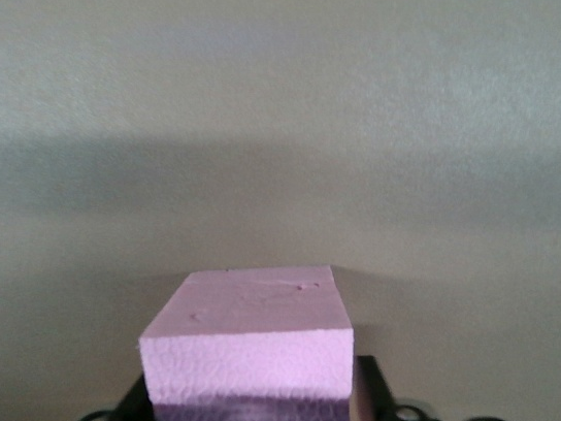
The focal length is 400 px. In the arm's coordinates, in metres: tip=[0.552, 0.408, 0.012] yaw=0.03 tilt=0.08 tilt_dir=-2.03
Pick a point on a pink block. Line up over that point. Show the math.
Pink block: pixel (245, 351)
Where the gripper would land: (264, 368)
Error right in the image ≈ -0.001 m
Error up in the image ≈ 0.033 m
Image right, in the arm's axes = (cos(yaw), sin(yaw)) = (cos(0.03), sin(0.03)) = (1.000, 0.030)
Image up, in the arm's axes = (-sin(yaw), cos(yaw)) = (-0.030, 1.000)
Move = error right × image right + error up × image up = -0.001 × (1.000, 0.030) + 0.033 × (-0.030, 1.000) = (-0.002, 0.033) m
Goal = tip + move = (0.552, 0.408) + (-0.002, 0.033) = (0.550, 0.441) m
Distance to move = √((-0.002)² + 0.033²) = 0.033 m
Lined up before moving (within 0.02 m)? 0.033 ≥ 0.02, so no
